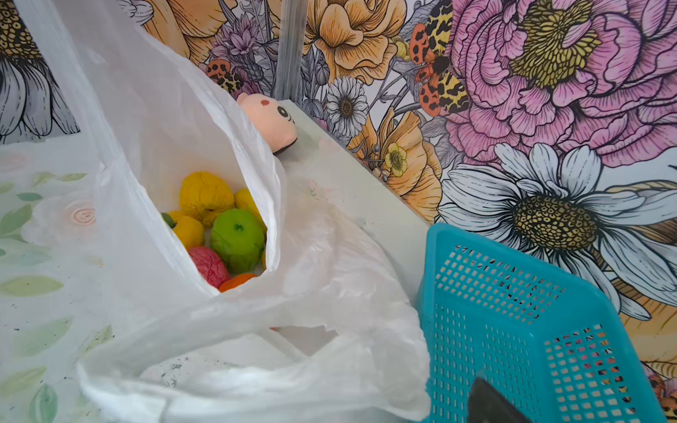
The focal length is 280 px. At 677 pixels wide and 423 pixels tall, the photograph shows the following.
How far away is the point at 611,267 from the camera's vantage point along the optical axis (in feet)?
1.255

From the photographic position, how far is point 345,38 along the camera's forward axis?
591mm

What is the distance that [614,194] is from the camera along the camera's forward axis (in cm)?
35.9

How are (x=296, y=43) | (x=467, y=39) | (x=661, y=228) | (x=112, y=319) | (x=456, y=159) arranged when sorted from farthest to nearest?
(x=296, y=43) > (x=456, y=159) > (x=467, y=39) > (x=661, y=228) > (x=112, y=319)

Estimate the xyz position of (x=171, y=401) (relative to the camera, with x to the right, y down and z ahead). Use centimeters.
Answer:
(-4.6, 4.9, 7.4)

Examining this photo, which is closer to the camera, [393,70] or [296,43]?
[393,70]

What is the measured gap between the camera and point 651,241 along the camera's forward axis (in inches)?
13.61

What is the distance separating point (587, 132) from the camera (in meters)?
0.363

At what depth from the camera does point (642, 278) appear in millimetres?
362

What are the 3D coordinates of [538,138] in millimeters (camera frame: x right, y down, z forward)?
(282, -95, 401)

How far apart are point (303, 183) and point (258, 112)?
0.438ft

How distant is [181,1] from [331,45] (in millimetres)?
282

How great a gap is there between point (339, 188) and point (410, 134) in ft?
0.551

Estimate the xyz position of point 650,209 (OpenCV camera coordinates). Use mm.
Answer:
(379, -2, 340)

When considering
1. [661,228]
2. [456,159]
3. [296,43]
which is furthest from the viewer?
[296,43]

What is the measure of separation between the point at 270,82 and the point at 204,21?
198mm

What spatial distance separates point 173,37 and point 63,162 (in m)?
0.285

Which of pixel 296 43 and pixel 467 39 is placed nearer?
pixel 467 39

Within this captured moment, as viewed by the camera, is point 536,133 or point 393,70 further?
point 393,70

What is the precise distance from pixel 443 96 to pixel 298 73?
39.2cm

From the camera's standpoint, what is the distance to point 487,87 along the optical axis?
431 mm

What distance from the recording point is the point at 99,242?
0.347m

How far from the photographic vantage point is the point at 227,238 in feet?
1.136
